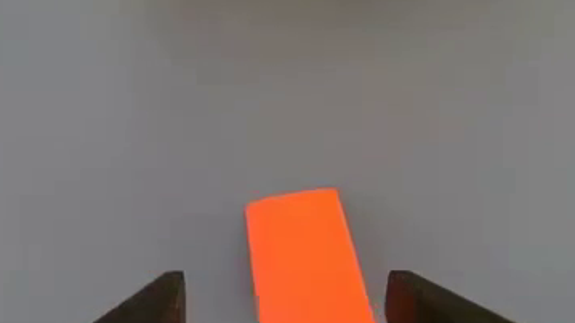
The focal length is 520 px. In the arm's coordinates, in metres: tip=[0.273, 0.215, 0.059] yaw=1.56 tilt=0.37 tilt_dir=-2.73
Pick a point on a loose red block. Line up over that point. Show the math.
Loose red block: at (311, 279)
Spot straight below the gripper: (294, 267)
Offset right in the picture ≈ 0.004 m
Offset up in the picture ≈ -0.003 m
Picture right, in the arm's axes = (cos(yaw), sin(yaw)) = (cos(1.56), sin(1.56)) = (0.011, 1.000)
Picture up, in the arm's axes = (-sin(yaw), cos(yaw)) = (-1.000, 0.011)
Move = offset right * picture right + offset up * picture up = 0.004 * (0.011, 1.000) + (-0.003) * (-1.000, 0.011) = (0.003, 0.004) m
New position = tip + move = (0.273, 0.215) + (0.003, 0.004) = (0.276, 0.219) m
Length of the move = sqrt(0.003^2 + 0.004^2) = 0.005 m
Lined up before moving (within 0.02 m)? 0.005 < 0.02, so yes
